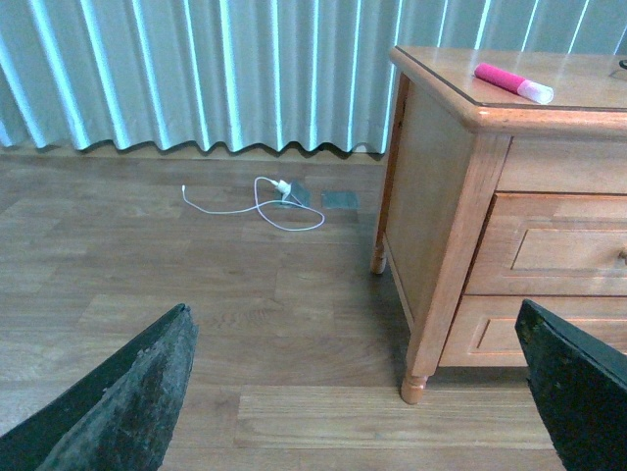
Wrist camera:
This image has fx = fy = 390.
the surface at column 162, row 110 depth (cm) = 144
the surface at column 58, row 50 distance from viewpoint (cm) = 132
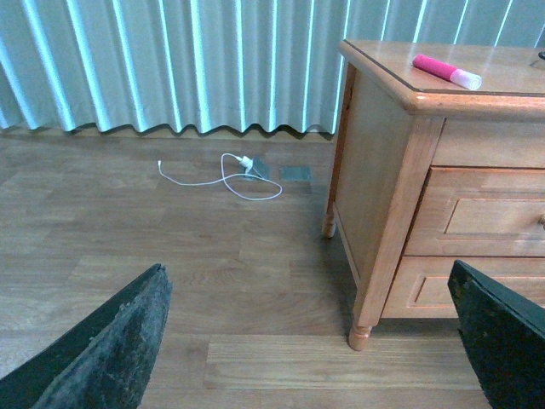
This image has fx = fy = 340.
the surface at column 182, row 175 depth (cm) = 124
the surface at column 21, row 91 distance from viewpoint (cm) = 143
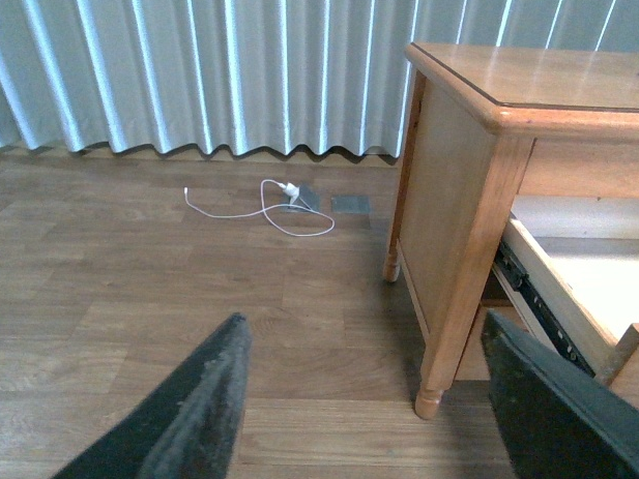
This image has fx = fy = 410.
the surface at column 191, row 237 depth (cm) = 110
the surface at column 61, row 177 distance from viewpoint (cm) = 137
